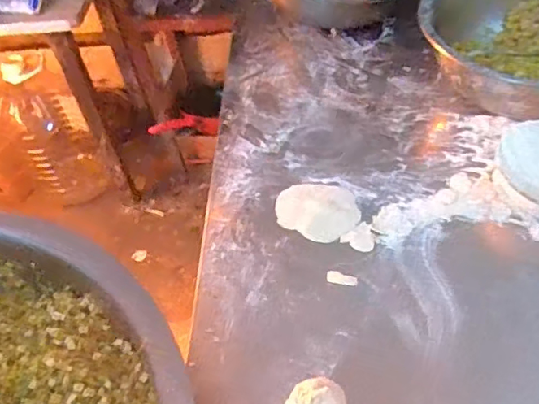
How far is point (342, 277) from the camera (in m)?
0.673
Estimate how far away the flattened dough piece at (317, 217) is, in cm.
74.5
